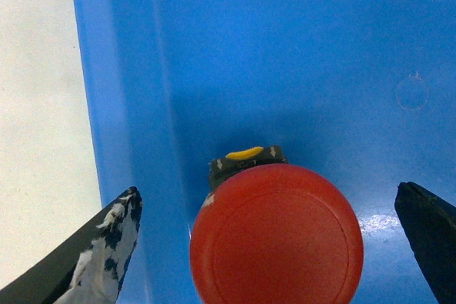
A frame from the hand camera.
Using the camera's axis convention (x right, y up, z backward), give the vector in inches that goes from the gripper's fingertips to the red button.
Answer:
(-0.1, -0.1, 1.0)
